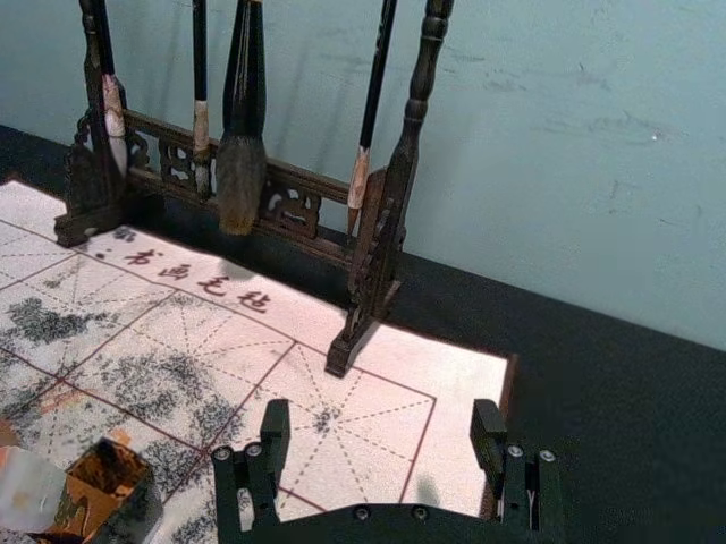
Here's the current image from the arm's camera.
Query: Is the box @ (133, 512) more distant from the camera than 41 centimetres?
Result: Nope.
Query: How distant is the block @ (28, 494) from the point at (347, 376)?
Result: 18.3 centimetres.
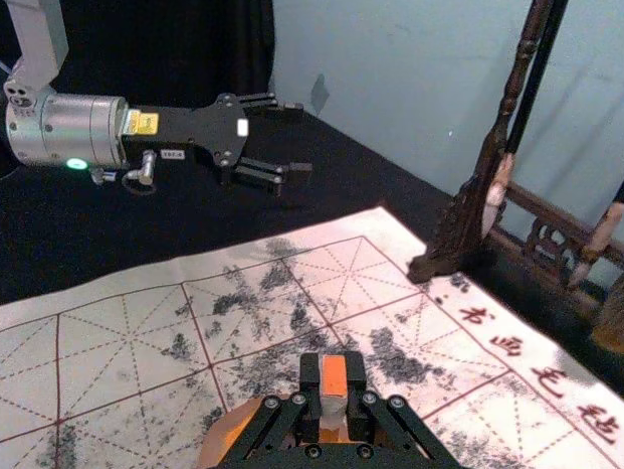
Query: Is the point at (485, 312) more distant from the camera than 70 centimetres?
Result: Nope.
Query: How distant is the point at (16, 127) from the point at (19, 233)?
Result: 17.8 centimetres.
